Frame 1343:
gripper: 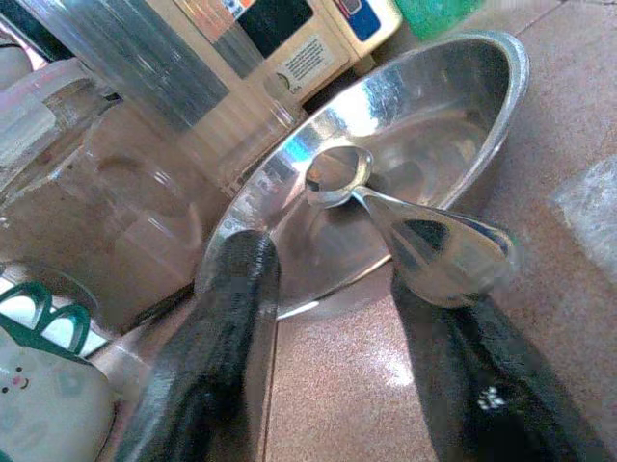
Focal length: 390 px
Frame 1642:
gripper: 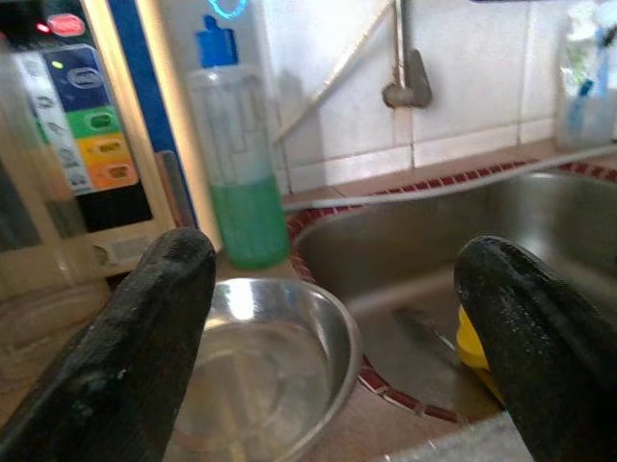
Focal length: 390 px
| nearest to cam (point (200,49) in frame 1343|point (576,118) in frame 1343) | Point (576,118) in frame 1343 |
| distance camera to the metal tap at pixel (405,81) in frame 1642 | 48 cm |
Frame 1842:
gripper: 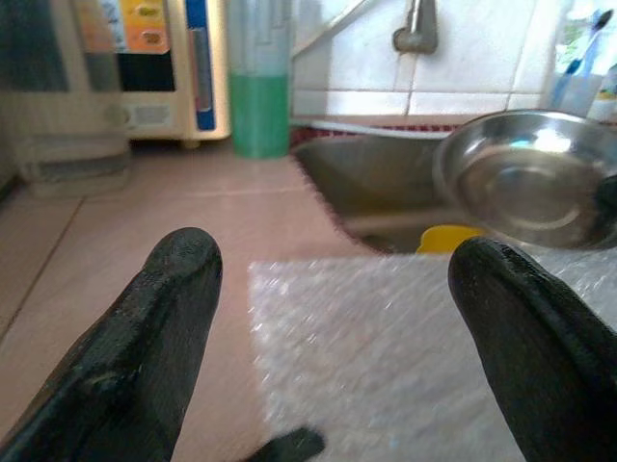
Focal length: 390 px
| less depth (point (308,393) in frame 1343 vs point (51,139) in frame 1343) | Point (308,393) in frame 1343 |
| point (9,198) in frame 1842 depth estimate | 29 cm |
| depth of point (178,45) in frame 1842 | 34 cm |
